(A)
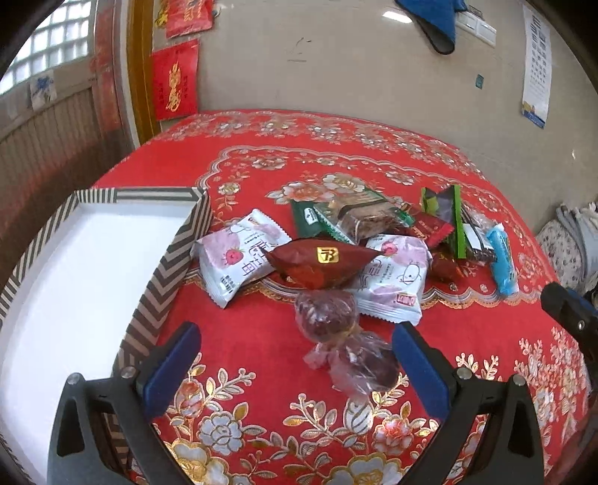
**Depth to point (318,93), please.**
About 52.2 centimetres from the camera.

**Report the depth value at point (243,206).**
Close to 23.2 centimetres.

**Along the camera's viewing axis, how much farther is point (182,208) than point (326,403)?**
Around 8.2 centimetres, I think.

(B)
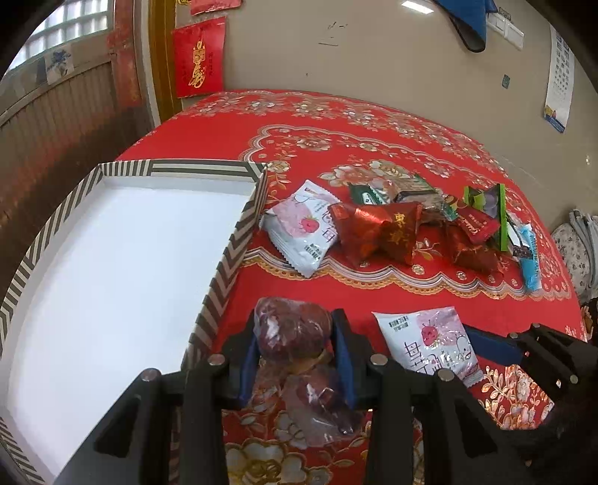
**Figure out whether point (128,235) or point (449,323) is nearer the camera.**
Point (449,323) is nearer the lens.

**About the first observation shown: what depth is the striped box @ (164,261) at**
About 13.3 centimetres from the camera.

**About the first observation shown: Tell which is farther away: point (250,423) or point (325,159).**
Point (325,159) lies farther out.

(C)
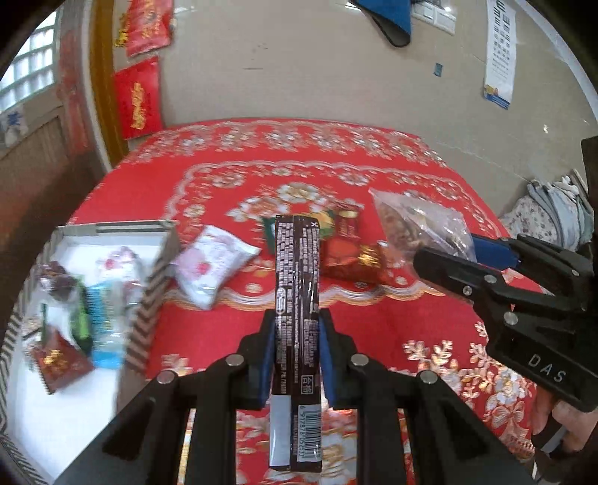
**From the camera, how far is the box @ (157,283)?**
I'd say 17.6 centimetres.

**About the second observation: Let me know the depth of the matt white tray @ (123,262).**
I'd estimate 15.1 centimetres.

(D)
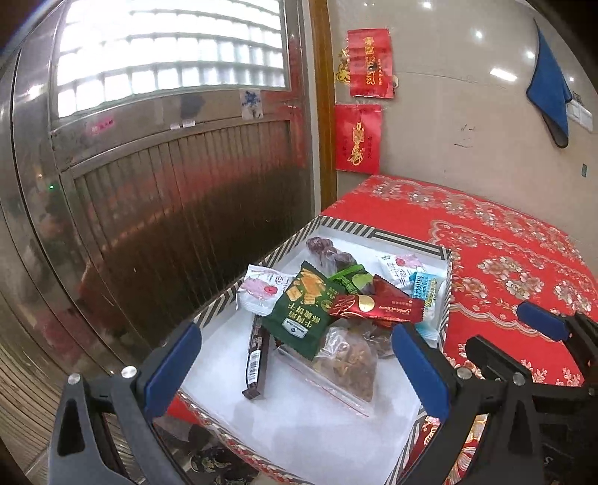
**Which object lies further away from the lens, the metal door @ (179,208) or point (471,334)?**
The metal door @ (179,208) is the farther one.

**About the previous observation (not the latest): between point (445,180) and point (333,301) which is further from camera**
Looks like point (445,180).

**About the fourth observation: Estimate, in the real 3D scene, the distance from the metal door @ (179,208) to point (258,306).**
About 33.0 centimetres apart.

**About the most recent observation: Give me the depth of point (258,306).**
Looks like 20.8 centimetres.

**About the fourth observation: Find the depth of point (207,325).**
It's about 22.6 centimetres away.

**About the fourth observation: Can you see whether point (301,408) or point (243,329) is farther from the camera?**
It would be point (243,329).

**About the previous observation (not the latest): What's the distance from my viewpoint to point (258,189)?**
About 31.4 centimetres.

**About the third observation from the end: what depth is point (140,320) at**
Estimated at 12.5 centimetres.

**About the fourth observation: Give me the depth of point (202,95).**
Roughly 35.7 centimetres from the viewpoint.

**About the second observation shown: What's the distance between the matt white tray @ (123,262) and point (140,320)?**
About 6.0 centimetres apart.

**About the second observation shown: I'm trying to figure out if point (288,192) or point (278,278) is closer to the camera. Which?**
Closer: point (278,278)

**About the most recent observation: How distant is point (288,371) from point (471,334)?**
21.7 centimetres

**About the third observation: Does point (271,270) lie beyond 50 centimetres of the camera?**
no

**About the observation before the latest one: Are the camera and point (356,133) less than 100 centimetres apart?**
yes

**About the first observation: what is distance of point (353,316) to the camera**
Roughly 11.8 centimetres from the viewpoint.

